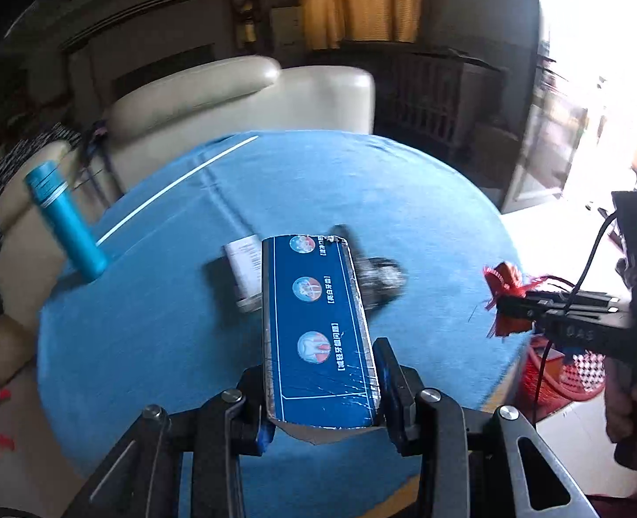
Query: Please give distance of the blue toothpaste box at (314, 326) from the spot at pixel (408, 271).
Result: 25.0 cm
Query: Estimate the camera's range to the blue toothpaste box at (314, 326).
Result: 9.3 cm
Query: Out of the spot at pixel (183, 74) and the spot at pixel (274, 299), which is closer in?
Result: The spot at pixel (274, 299)
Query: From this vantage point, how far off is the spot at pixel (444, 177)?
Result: 48.6 cm
